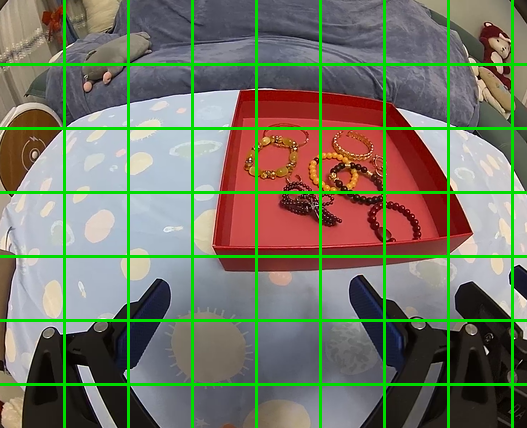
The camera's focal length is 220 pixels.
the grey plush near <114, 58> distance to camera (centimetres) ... 64
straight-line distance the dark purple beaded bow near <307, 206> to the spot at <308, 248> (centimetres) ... 7
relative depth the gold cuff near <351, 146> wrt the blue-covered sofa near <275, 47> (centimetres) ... -44
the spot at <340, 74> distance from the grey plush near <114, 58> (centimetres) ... 99
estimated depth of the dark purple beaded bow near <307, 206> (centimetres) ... 21
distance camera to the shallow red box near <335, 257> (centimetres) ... 16
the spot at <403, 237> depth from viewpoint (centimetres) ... 20
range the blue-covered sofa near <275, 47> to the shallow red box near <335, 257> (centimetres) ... 91
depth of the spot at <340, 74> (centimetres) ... 67
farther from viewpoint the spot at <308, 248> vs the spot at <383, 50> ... spot at <383, 50>
